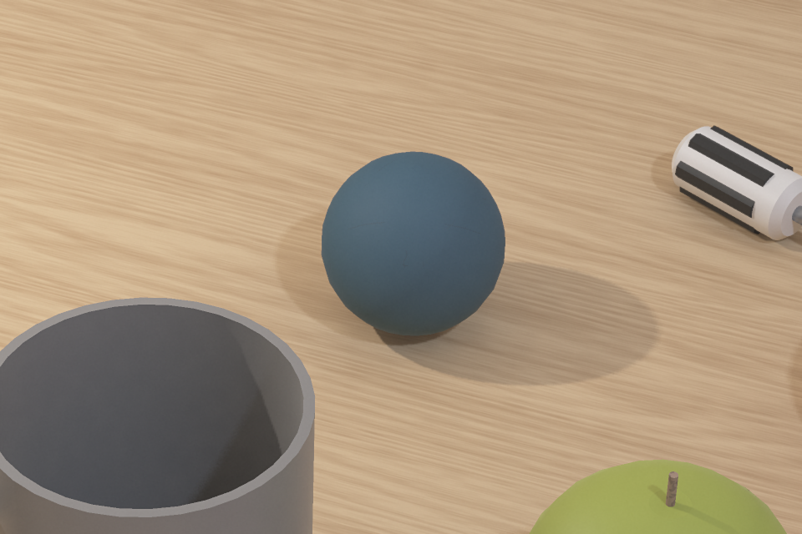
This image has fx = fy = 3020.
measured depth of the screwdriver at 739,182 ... 100.0 centimetres.
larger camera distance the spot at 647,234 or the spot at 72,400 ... The spot at 647,234.
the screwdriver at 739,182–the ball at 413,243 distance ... 13.5 centimetres.
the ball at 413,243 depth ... 92.3 centimetres.
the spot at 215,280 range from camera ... 98.1 centimetres.
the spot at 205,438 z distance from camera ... 83.1 centimetres.
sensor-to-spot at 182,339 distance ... 81.2 centimetres.
